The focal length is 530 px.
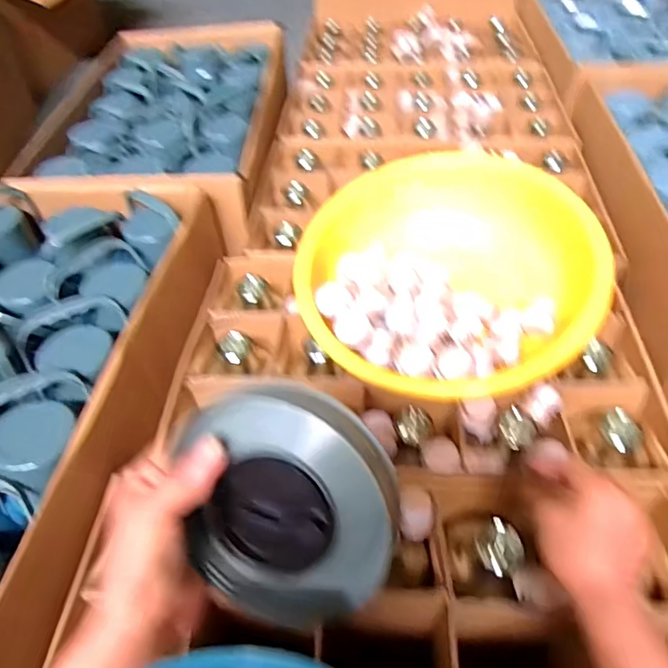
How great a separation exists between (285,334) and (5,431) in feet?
1.151

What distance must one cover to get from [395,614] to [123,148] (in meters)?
0.916

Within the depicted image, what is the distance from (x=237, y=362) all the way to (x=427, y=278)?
0.276 meters

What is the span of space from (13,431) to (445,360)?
0.472m

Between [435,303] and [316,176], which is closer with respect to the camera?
[435,303]

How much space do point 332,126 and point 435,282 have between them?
61.3 cm

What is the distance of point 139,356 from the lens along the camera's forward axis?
2.224 feet

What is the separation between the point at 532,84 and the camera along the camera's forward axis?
4.062ft

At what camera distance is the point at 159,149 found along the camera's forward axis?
1.019m

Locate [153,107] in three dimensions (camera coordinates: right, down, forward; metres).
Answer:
(-0.372, -0.469, 1.098)

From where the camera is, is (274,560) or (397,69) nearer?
(274,560)

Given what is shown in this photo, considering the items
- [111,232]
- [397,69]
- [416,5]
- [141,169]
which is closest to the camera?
[111,232]

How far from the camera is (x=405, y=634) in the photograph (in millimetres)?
551

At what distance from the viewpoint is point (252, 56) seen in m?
1.226

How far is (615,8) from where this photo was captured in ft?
4.457

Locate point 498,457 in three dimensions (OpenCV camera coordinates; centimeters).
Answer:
(19.0, 14.2, 61.3)

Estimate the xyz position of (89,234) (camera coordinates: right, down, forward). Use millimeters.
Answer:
(-371, -151, 806)

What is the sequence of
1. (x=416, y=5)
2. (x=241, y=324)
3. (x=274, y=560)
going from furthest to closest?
(x=416, y=5) > (x=241, y=324) > (x=274, y=560)

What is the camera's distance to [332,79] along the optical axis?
1266mm

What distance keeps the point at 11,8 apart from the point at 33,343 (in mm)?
1632

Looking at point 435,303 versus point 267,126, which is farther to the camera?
point 267,126

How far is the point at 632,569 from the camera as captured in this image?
0.347m

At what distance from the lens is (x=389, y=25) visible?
147.9 centimetres
